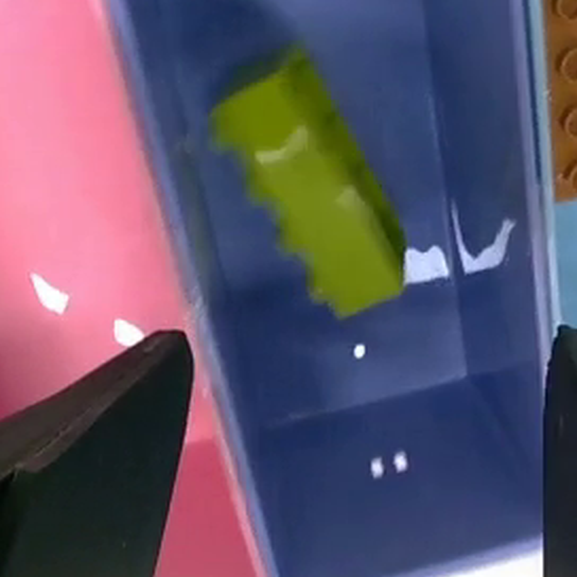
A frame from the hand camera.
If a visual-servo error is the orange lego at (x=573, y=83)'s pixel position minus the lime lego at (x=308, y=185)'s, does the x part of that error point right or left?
right
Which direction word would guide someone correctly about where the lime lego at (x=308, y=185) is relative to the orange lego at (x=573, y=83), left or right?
left
